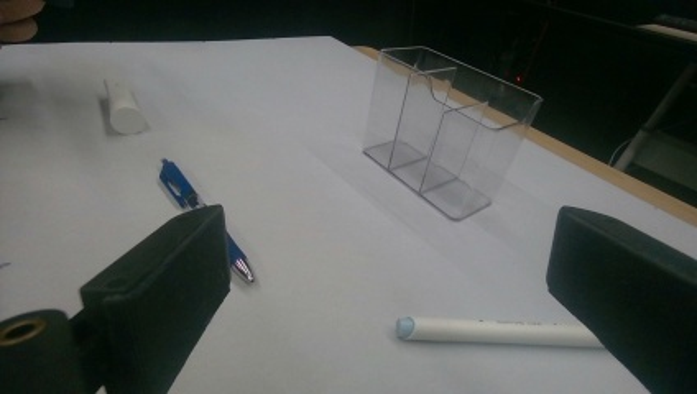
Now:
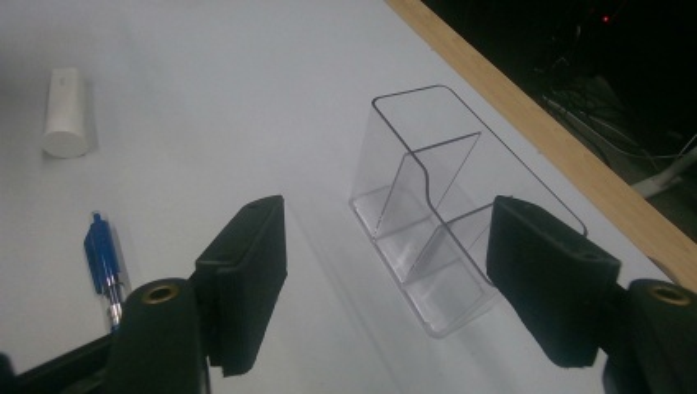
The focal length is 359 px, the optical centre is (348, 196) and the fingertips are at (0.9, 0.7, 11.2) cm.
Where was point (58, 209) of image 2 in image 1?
[129, 162]
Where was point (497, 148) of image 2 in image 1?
[472, 74]
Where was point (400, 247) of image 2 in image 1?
[410, 173]
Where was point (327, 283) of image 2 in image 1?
[361, 195]
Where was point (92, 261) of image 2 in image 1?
[170, 185]
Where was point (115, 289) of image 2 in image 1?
[193, 200]
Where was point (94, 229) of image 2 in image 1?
[166, 167]
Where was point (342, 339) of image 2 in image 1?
[383, 224]
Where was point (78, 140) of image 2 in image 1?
[139, 117]
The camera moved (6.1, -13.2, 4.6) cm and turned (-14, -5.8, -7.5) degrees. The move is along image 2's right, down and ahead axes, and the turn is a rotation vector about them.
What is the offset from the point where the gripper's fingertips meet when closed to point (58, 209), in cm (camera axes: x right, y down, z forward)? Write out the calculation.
Same point in image 1: (129, 162)
Lens distortion: small
With the camera's turn undone = (129, 162) rotated by (14, 5.8, 7.5) degrees = (176, 47)
Shift in y = 47 − 209 = -162 px
Pixels from centre = 47 − 196 = -149 px
Depth = (focal length × move down − pixels from centre × move ahead) / shift = (359 × (-13.2) − (-149) × 4.6) / (-162) = (-4738.8 − (-685.4)) / (-162) = -4053.4 / (-162) = 25.0 cm
Right of the camera ≈ -20.4 cm
Down from the camera ≈ 0.9 cm
From the fingertips = (right, down, depth) − fingertips = (-20.4, 0.9, 25.0) − (0.9, 0.7, 11.2) = (-21.3, 0.2, 13.8) cm
Between the fingers? no
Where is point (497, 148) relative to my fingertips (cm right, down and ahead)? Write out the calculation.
Same point in image 1: (472, 74)
Lens distortion: small
With the camera's turn undone = (472, 74) rotated by (14, 5.8, 7.5) degrees = (557, -20)
Shift in y = -20 − 148 = -168 px
Pixels from centre = -20 − 196 = -216 px
Depth = (focal length × move down − pixels from centre × move ahead) / shift = (359 × (-13.2) − (-216) × 4.6) / (-168) = (-4738.8 − (-993.6)) / (-168) = -3745.2 / (-168) = 22.3 cm
Right of the camera = (x − centre x) × depth / focal length = (497 − 348) × 22.3 / 359 = 9.3 cm
Down from the camera = (y − centre y) × depth / focal length = (148 − 196) × 22.3 / 359 = -3.0 cm
From the fingertips = (right, down, depth) − fingertips = (9.3, -3.0, 22.3) − (0.9, 0.7, 11.2) = (8.4, -3.7, 11.1) cm
Between the fingers? no
